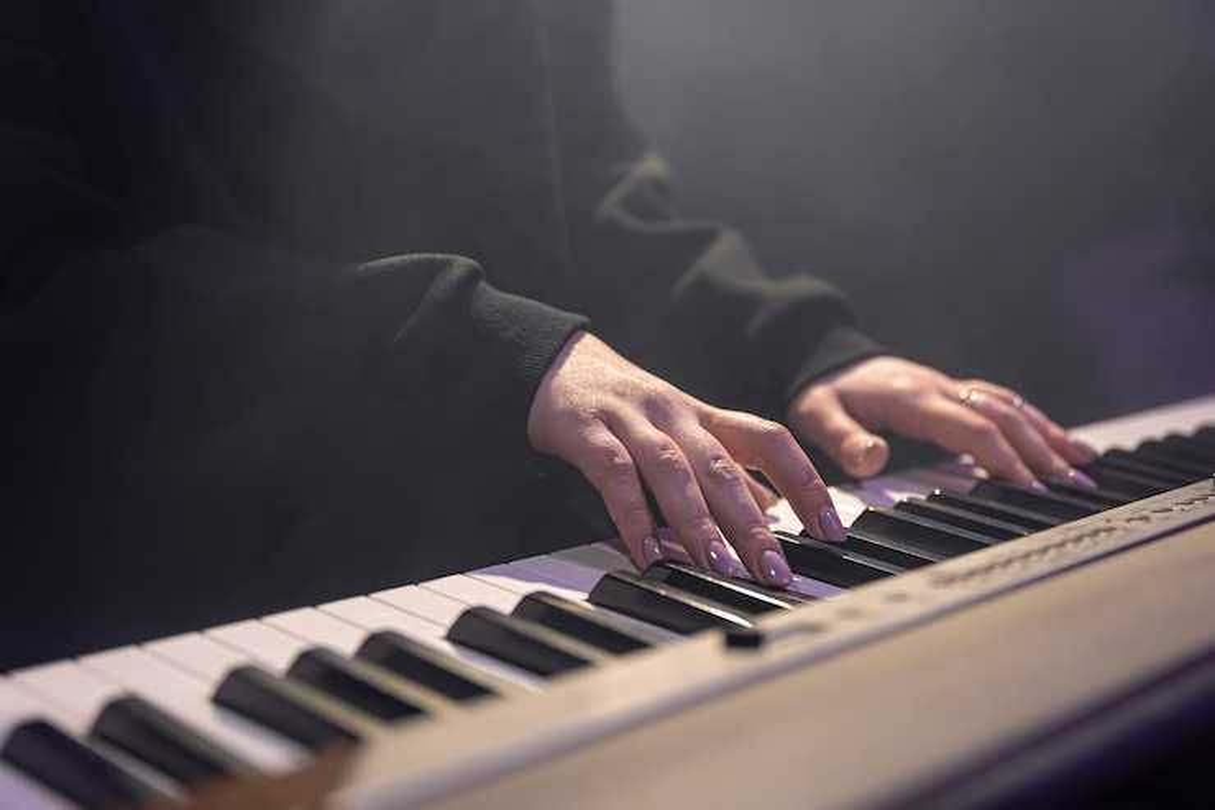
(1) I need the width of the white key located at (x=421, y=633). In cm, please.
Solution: 2.4 centimetres
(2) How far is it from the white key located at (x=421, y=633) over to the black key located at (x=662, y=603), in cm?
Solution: 11.8 centimetres
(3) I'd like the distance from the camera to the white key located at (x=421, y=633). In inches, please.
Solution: 34.8 inches
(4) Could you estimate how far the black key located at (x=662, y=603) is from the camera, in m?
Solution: 0.924 metres
